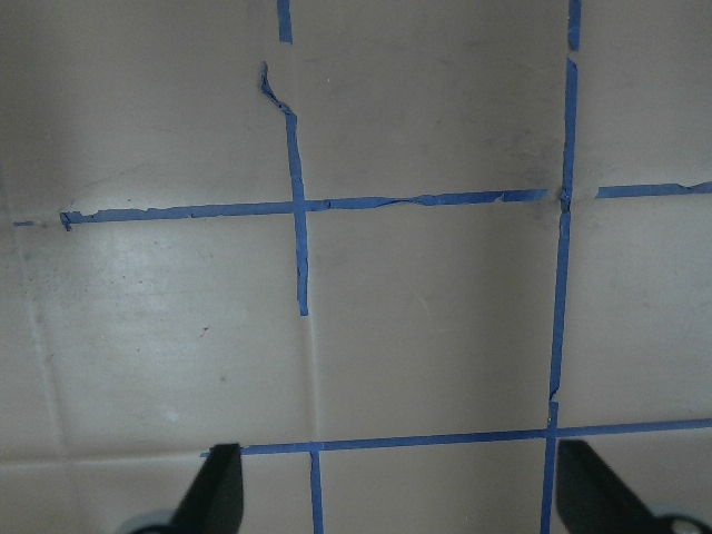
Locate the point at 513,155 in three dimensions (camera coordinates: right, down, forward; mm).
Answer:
(131, -94, 447)

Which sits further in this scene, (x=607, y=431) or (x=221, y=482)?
(x=607, y=431)

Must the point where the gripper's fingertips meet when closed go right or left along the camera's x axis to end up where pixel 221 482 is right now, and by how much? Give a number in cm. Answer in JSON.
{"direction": "left", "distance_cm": 4.5}

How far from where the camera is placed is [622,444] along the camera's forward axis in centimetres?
52.1

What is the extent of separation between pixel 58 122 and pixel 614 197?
484 millimetres

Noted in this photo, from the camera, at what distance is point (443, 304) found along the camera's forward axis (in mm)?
478

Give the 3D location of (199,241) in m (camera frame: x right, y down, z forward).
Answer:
(-0.145, -0.019, 0.456)

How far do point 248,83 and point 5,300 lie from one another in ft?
0.97

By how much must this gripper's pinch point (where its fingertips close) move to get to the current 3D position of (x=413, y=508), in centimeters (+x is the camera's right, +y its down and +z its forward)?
(4.1, 19.4, 37.1)

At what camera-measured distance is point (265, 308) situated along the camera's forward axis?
0.47 meters

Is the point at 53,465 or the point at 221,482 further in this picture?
the point at 53,465

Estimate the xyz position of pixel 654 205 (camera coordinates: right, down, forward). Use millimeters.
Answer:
(263, -52, 462)

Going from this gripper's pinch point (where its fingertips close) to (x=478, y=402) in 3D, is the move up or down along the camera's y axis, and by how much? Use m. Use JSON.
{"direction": "down", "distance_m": 0.076}

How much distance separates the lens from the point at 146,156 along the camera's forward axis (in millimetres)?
437

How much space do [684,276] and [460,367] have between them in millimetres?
226

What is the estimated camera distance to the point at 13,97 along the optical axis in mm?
422

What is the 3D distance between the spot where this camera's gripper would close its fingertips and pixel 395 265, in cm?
31.4

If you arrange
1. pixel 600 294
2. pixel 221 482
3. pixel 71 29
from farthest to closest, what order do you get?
pixel 600 294, pixel 71 29, pixel 221 482

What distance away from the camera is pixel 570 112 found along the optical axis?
1.441 ft

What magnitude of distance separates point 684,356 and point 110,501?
588mm

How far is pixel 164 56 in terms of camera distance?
1.371 ft

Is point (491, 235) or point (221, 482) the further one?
point (491, 235)

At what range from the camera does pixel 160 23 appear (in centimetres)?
41.2

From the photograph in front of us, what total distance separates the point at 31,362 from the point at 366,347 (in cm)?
31.3

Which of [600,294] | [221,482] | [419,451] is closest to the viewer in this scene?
[221,482]

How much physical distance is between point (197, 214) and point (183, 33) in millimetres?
147

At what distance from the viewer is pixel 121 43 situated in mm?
415
